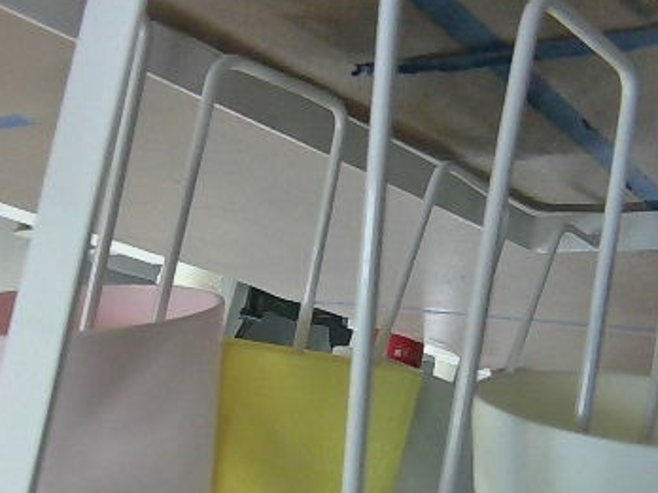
I want to know how far the point at (186, 74) is from the camera. Give it in metres. A rough figure will do. Tell me briefly.
0.24 meters.
I'd like the distance from the camera to the point at (575, 467). Give it in metres. A rough figure will do. Tell me briefly.
0.16 meters from the camera.
Range to the point at (551, 408)? Give it in metres. A rough figure will do. Tell me briefly.
About 0.22 meters.
From the camera's point of view, which is nearer: the point at (258, 437) or the point at (360, 478)? Answer in a sentence.
The closer one is the point at (360, 478).
delta depth the point at (558, 6) vs the point at (78, 220)? Give it in metres. A rough figure will do. Tell me briefly.
Roughly 0.03 meters farther from the camera.
how far is the point at (551, 408) from the point at (360, 478) in real life
Give it in metres. A rough figure will do. Tell me briefly.
Straight line: 0.09 meters.
